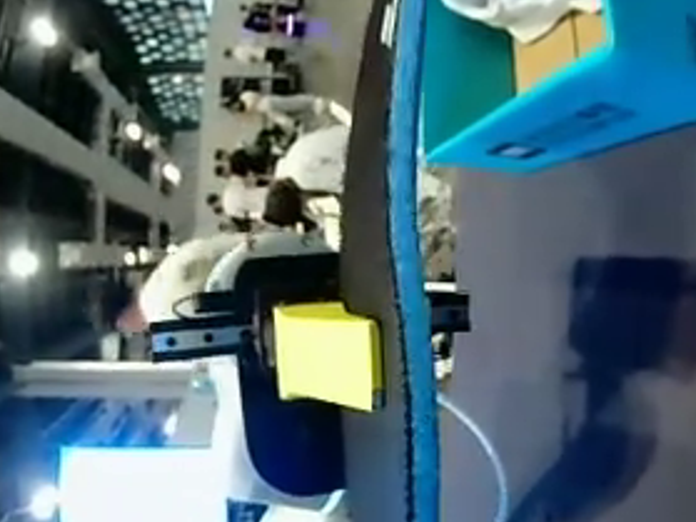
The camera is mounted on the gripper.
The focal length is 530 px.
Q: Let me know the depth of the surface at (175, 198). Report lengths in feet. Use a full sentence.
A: The photo places the surface at (175, 198) at a depth of 24.0 feet.
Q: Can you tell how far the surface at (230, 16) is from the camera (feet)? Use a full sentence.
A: In camera coordinates, the surface at (230, 16) has a depth of 21.8 feet.
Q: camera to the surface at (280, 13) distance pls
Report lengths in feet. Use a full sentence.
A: The distance between the camera and the surface at (280, 13) comes out to 22.0 feet.
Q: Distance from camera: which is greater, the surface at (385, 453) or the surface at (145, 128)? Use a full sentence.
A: Comparing the surface at (145, 128) and the surface at (385, 453), the more distant object is the surface at (145, 128).
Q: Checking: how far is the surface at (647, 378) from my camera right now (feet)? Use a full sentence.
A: The z-distance from the camera to the surface at (647, 378) is 1.4 feet.
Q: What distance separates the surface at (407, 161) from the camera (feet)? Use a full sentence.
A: The photo places the surface at (407, 161) at a depth of 0.3 feet.
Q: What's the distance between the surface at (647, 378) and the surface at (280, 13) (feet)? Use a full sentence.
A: The estimated distance from the surface at (280, 13) to the surface at (647, 378) is 24.0 feet.
